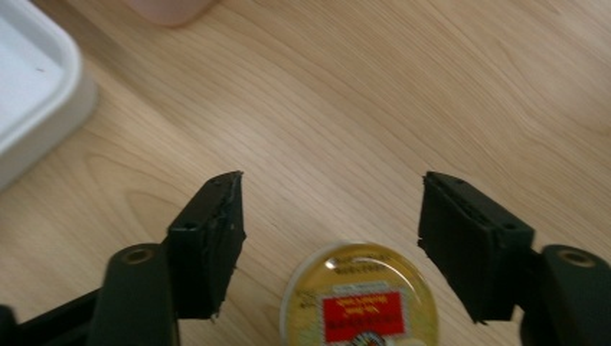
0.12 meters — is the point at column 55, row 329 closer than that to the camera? yes
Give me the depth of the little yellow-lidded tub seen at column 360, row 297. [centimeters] 13.4 centimeters
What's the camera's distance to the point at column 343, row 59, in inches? 7.6 inches
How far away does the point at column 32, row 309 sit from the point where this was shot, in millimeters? 139 millimeters
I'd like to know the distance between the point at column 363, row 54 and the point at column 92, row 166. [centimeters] 16.4 centimeters
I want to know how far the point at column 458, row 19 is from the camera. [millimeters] 213 millimeters
